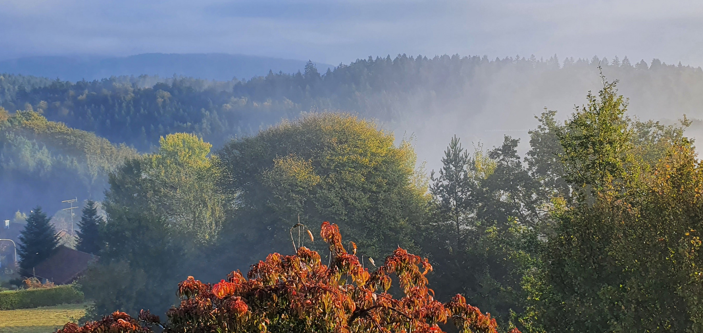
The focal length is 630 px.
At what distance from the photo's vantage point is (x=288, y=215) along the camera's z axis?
141ft

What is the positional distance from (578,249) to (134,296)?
3256cm

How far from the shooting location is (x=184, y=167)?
232 ft

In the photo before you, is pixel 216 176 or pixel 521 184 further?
pixel 216 176

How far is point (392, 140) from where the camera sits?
46711mm

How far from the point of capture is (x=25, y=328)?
4099 cm

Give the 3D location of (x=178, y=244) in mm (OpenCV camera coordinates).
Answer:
(-12550, 5710, 47143)

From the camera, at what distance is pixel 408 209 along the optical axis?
40405mm

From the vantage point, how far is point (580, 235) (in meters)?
16.1

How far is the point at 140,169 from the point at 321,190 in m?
32.9

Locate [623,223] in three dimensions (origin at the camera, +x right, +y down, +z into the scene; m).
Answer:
(6.56, 1.38, 14.80)

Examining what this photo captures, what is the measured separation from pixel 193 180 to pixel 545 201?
4191 centimetres

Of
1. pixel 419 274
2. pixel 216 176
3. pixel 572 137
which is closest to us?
pixel 419 274

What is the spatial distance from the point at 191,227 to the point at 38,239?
1455 centimetres

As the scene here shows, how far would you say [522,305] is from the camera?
2835cm

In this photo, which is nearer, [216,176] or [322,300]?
[322,300]

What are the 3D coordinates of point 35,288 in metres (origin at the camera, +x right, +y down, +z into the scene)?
(-25.94, 10.06, 54.10)

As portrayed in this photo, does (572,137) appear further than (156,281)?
No

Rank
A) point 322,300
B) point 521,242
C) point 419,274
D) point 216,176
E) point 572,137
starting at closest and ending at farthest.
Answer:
point 322,300, point 419,274, point 572,137, point 521,242, point 216,176

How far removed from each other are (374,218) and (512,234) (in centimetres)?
992

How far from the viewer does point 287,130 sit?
50275 mm

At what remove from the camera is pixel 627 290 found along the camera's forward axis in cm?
1403

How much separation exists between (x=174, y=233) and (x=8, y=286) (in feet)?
70.7
